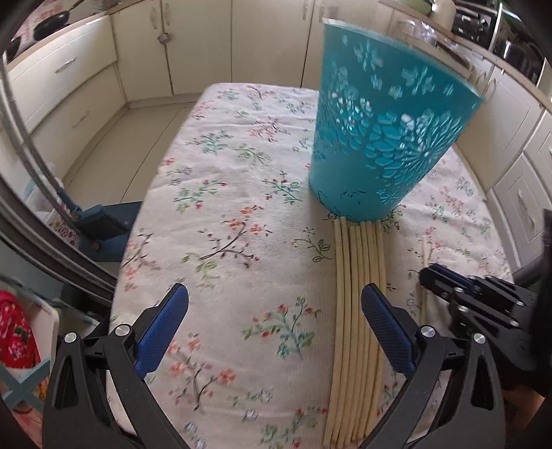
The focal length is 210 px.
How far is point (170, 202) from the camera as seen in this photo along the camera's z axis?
189mm

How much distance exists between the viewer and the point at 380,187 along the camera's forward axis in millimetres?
151

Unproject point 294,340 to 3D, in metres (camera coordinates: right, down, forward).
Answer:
(0.014, 0.083, 0.138)

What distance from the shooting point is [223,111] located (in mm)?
277

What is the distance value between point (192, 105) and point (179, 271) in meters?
1.232

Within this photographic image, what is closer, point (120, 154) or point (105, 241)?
point (105, 241)

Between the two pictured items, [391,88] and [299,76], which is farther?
[299,76]

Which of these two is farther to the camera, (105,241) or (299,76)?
(299,76)

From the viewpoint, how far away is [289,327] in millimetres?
143

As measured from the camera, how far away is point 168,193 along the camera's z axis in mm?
194

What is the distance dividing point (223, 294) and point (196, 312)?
1.00 inches

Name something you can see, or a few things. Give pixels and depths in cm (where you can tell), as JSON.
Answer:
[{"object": "floral tablecloth", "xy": [240, 173], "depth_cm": 21.5}, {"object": "red cloth", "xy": [14, 330]}, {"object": "teal cut-out cup", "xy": [380, 138], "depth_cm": 11.6}]

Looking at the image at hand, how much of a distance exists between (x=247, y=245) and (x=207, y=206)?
0.056m

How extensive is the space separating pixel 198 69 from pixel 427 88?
3.975 ft

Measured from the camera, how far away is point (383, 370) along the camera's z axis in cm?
12.4

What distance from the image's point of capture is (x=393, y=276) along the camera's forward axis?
17.1 cm

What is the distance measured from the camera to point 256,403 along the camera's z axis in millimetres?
108

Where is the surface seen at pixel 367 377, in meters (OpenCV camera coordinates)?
(0.070, 0.116, 0.121)
